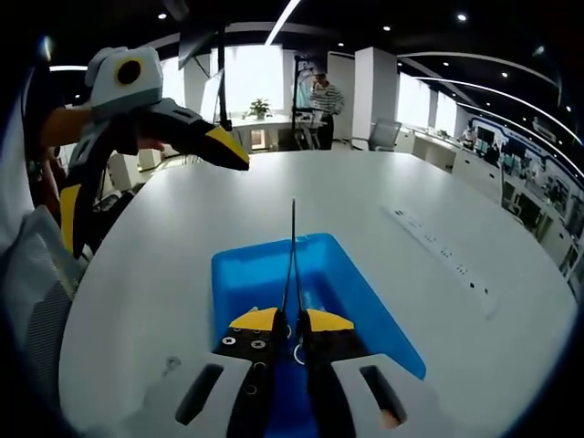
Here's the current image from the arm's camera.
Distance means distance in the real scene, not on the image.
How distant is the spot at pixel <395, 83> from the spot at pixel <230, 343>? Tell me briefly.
~4.92 meters

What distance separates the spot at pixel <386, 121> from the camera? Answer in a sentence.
It's roughly 1.99 meters from the lens.

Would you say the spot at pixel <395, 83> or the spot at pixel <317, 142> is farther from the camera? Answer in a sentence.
The spot at pixel <395, 83> is further.

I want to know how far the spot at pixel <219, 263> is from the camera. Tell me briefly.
Close to 0.17 meters.

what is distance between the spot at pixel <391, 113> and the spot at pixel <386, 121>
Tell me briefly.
Somewhere around 2.12 meters.

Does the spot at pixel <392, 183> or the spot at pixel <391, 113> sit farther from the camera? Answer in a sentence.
I think the spot at pixel <391, 113>.

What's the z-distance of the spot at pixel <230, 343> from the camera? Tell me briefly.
Roughly 0.07 meters.

